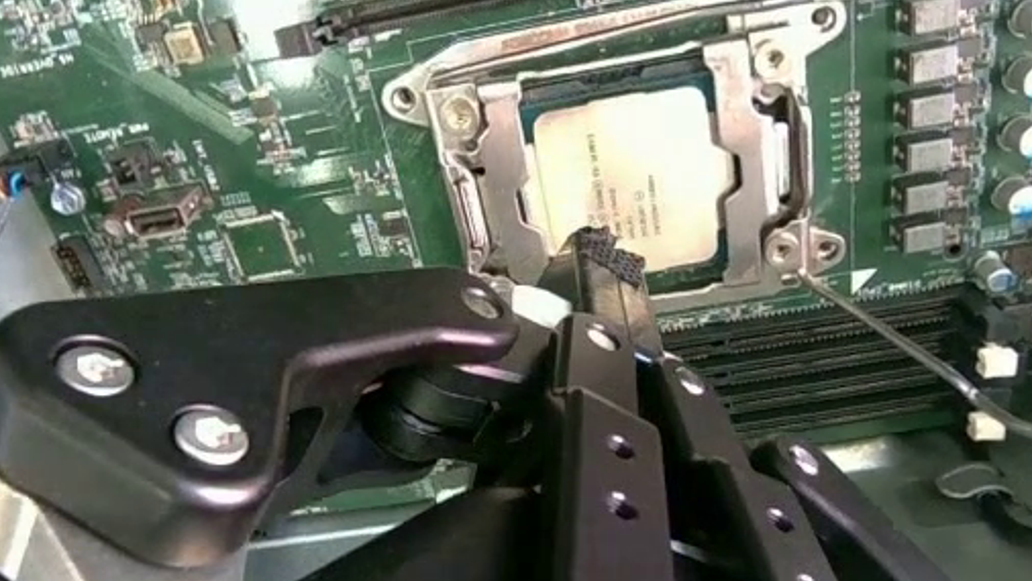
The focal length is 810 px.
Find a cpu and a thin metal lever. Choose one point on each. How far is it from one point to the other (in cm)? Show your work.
Cpu: at (629, 188), depth ≈ 18.5 cm
Thin metal lever: at (943, 365), depth ≈ 20.6 cm
Difference in the image plane ≈ 9.3 cm
Depth difference = 20.6 − 18.5 = 2.1 cm
Distance = √(difference in the image plane² + depth difference²) = √(9.3² + 2.1²) = 9.5 cm
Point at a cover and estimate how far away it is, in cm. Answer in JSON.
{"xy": [763, 151], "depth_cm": 18.0}
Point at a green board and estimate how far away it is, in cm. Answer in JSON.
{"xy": [188, 151], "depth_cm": 19.1}
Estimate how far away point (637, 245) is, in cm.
19.2
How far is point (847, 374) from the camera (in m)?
0.218
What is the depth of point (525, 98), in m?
0.178
